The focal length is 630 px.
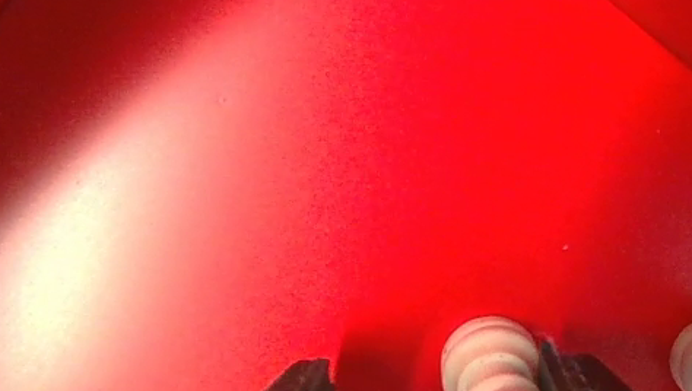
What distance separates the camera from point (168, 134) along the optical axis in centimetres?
10.2

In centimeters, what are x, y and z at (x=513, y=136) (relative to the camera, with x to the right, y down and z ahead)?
(2.7, -0.9, 9.7)

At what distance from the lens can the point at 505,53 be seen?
0.10 meters

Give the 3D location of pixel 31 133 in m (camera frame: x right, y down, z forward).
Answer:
(-0.048, -0.010, 0.105)

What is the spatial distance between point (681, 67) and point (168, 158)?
82mm

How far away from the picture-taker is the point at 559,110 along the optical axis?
95mm

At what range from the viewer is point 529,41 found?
94mm

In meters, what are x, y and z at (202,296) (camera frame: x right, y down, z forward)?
(-0.022, 0.016, 0.105)

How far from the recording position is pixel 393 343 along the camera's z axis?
0.338ft

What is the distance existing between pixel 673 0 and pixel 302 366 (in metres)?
0.07

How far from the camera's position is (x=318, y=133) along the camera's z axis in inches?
3.93

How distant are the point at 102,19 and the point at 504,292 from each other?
0.249 feet

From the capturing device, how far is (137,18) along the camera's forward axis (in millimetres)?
100

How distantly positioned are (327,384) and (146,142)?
4.7 cm

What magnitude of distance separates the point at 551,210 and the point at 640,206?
0.048 ft

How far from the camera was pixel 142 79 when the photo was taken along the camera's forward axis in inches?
4.00

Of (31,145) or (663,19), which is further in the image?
(31,145)

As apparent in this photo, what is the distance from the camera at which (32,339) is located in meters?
0.11

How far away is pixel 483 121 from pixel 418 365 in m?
0.04
